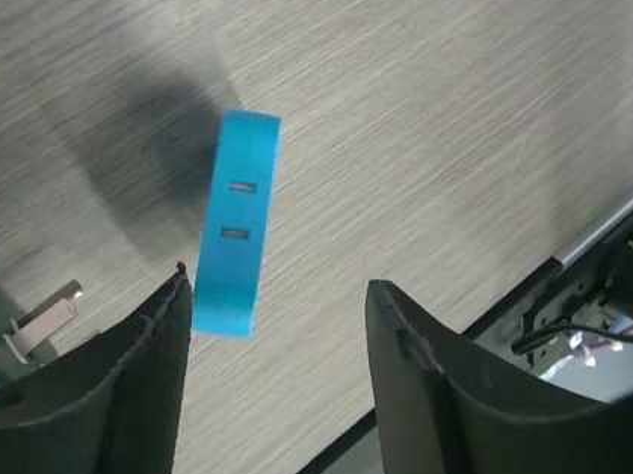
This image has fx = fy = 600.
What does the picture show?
A blue rectangular block with two small slots lies on a grey, streaked surface, with two dark gripper fingers reaching in from the bottom of the picture.
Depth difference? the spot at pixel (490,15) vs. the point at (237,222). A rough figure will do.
approx. 10 centimetres
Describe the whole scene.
A grey surface with a streaky grain fills most of the view, and a bright blue oblong block with two small slots rests on it to the left of centre. Two black gripper fingers come in from the bottom edge, and a small pale, metallic-looking piece is visible at the lower left. At the right, past the dark edge of the surface, there are dark mechanical-looking parts and a cable.
